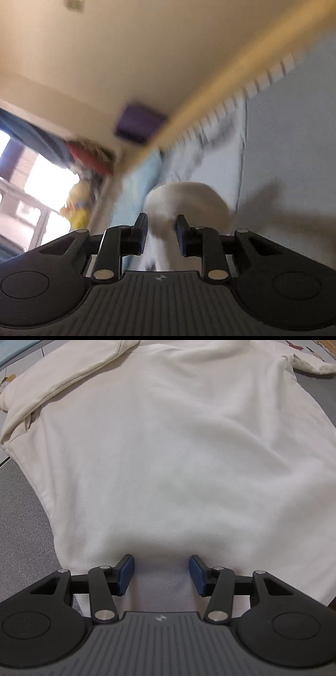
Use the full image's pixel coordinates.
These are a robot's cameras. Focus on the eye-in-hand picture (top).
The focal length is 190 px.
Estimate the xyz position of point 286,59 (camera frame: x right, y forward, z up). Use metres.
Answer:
(0.185, 0.224, 0.170)

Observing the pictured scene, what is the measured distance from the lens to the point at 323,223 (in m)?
0.118

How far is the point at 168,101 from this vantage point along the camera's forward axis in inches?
40.44

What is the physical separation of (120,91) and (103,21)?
1.489 feet

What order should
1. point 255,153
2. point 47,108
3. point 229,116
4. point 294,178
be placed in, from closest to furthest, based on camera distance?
point 294,178 → point 255,153 → point 229,116 → point 47,108

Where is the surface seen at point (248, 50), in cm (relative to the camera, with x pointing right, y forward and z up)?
(14.6, 28.1, 21.2)

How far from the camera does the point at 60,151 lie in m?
1.630

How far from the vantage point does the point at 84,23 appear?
67.1 centimetres

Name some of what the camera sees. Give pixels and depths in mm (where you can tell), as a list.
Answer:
- yellow toy (78, 203): 1223 mm
- white cuff (189, 202): 150 mm
- window (8, 191)

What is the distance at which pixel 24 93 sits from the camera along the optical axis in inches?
44.32

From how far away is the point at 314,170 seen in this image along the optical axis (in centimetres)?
14.7

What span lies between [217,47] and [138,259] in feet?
2.625

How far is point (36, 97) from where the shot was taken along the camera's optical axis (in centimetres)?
116.0

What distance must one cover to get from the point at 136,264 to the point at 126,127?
0.803 metres

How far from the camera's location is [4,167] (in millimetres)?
1740

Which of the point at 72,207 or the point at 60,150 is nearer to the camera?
the point at 72,207

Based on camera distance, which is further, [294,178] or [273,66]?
[273,66]

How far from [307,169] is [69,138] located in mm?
1382
